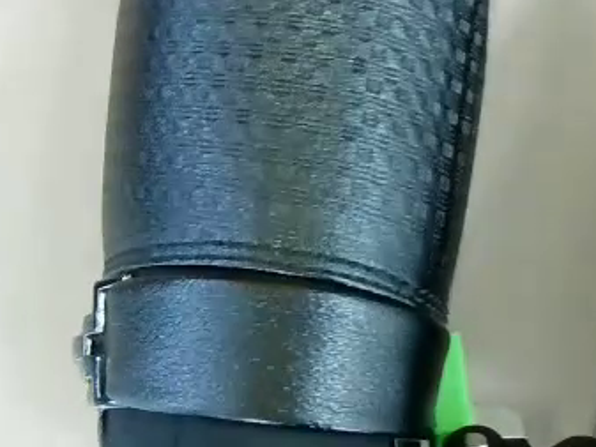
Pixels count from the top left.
1. Which is closer: the spot at pixel 25,308, the spot at pixel 119,68? Return JSON.
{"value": "spot at pixel 119,68"}
2. Would you say the buckled dress shoe at pixel 298,110 lies more than 2 inches from where the camera is? Return JSON.
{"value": true}
3. Range to the spot at pixel 151,188 (inches)? Return JSON.
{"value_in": 4}
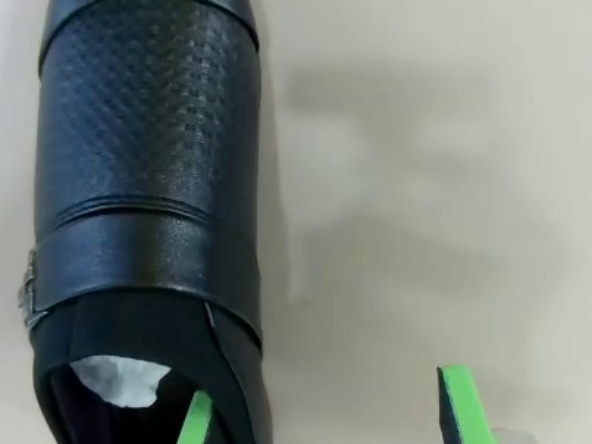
4. Which is closer: the spot at pixel 91,12, the spot at pixel 241,427? Return JSON.
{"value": "spot at pixel 241,427"}
5. Would you say the glossy black shoe at pixel 149,185 lies more than 10 inches from where the camera is? Return JSON.
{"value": false}
6. Range to the spot at pixel 435,419 (inches)? Return JSON.
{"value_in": 9}
